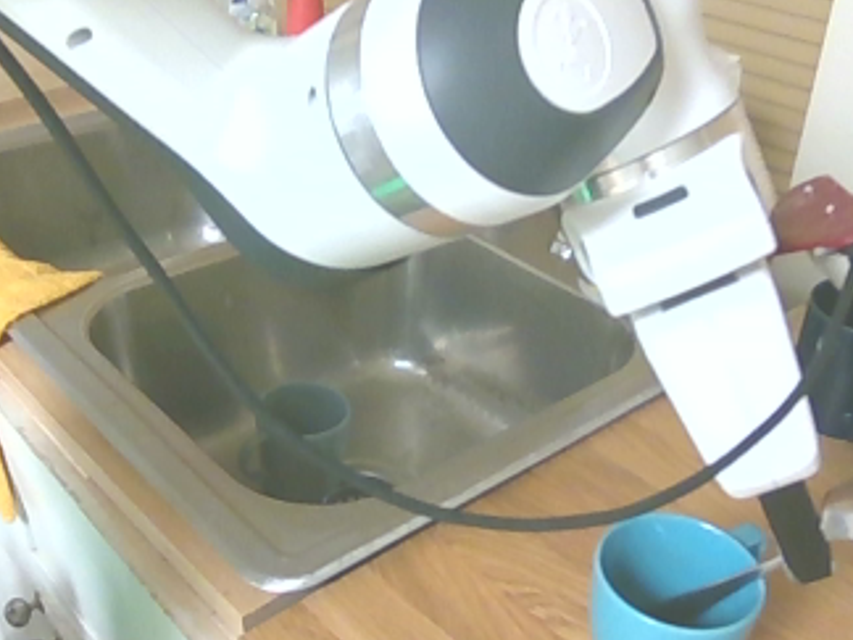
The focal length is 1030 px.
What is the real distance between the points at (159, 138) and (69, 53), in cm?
4.6
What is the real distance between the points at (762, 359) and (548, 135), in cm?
11.1
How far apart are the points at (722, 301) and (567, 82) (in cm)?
9.7
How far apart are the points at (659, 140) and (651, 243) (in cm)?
4.9
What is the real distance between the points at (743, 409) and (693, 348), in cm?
2.8
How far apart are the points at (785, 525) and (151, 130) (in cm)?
32.3
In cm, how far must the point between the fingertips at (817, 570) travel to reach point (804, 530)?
3.1
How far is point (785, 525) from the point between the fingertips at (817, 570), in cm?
3.7
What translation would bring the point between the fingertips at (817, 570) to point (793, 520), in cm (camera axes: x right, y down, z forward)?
-1.9, -2.6, -2.1
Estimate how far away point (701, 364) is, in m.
0.367
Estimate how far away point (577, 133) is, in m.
0.331
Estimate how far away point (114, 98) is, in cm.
38.1
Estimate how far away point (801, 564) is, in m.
0.480
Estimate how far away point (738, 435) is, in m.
0.370
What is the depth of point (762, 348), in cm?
36.0
